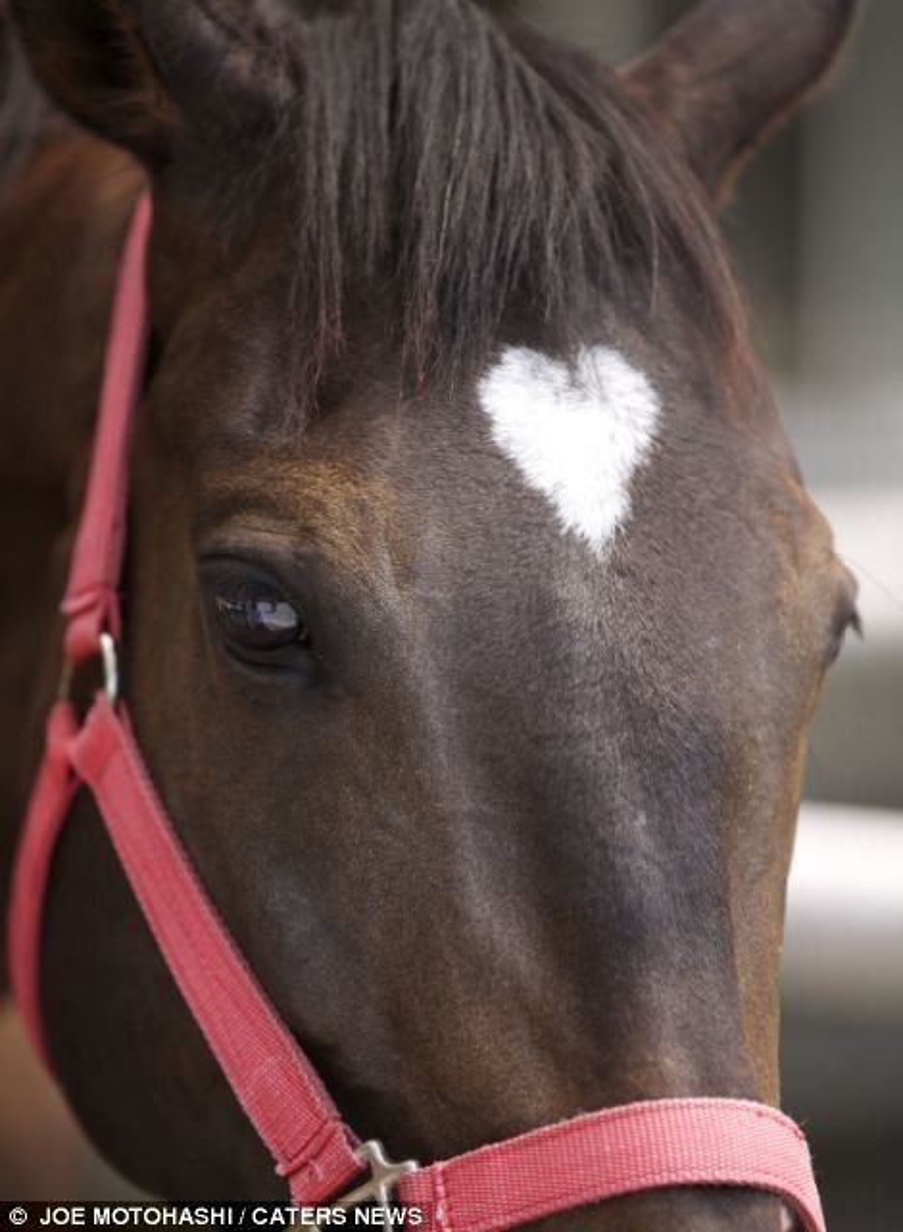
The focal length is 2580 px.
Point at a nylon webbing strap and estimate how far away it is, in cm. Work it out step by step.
Pixel: (214, 971)
Edge pixels: (87, 721), (333, 1194)
Size in pixels = √((333 − 87)² + (1194 − 721)²) = 533 px
True size ≈ 20.0 cm
Depth = focal length × true size / size in pixels = 2580 × 20.0 / 533 = 96.8 cm
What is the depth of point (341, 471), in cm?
93.7
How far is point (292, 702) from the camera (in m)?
0.937
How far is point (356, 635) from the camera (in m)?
0.914
